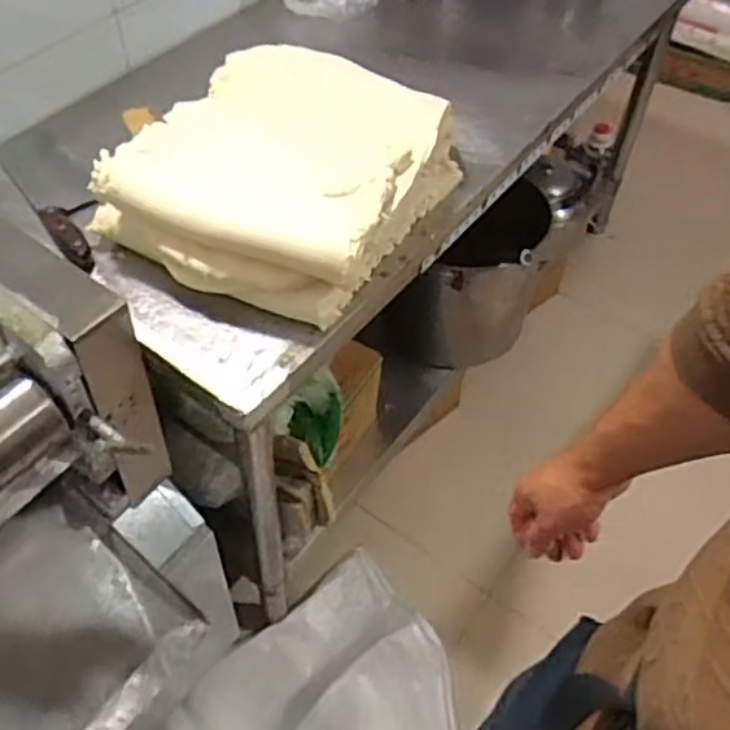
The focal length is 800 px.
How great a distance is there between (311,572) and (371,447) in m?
0.257

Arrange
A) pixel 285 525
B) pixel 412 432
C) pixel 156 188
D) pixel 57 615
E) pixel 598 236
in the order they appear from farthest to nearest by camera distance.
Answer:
1. pixel 598 236
2. pixel 412 432
3. pixel 285 525
4. pixel 57 615
5. pixel 156 188

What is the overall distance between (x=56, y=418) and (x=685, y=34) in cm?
207.2

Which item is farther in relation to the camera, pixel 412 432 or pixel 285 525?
pixel 412 432

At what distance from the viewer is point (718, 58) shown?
7.415 ft

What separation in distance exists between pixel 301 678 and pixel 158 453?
608 millimetres

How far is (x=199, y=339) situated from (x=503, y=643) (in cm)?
83.8

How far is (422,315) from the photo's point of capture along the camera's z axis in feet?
4.854

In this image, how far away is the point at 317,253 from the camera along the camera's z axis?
0.808m

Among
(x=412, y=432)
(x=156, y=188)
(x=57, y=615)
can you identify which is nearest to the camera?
(x=156, y=188)

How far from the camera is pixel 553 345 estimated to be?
198.4cm

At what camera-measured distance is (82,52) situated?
1150 millimetres

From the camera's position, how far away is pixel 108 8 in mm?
1128

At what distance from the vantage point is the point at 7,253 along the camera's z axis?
2.881ft

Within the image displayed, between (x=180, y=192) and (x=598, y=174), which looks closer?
(x=180, y=192)

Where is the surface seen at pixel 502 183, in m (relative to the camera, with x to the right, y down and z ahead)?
(0.192, -0.255, 1.104)

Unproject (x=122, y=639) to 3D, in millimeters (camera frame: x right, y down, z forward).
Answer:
(-307, 345, 1021)

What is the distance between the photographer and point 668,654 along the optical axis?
0.409 meters

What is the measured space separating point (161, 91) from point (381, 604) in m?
0.977

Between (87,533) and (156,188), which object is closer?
(156,188)

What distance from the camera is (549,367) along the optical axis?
198.8 cm

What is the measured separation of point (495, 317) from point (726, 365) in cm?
107.3

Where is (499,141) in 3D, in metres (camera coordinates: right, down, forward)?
(0.189, -0.314, 1.107)
